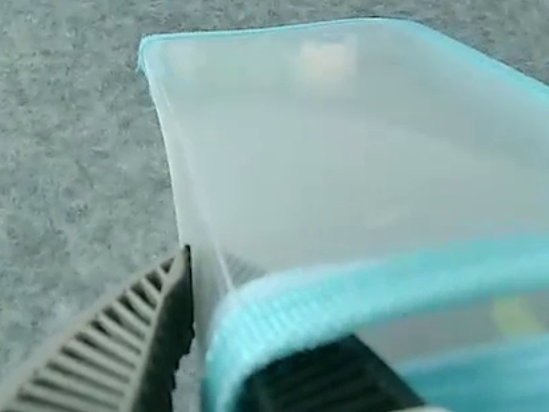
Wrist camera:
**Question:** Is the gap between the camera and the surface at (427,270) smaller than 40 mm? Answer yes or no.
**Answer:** No

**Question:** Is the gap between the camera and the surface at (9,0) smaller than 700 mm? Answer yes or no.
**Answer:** Yes

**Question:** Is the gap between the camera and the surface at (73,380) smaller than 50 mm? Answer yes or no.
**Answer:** No

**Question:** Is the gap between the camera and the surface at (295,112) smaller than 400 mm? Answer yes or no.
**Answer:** Yes

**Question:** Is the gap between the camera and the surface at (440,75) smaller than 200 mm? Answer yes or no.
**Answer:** No

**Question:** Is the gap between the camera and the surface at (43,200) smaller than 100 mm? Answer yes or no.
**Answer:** No

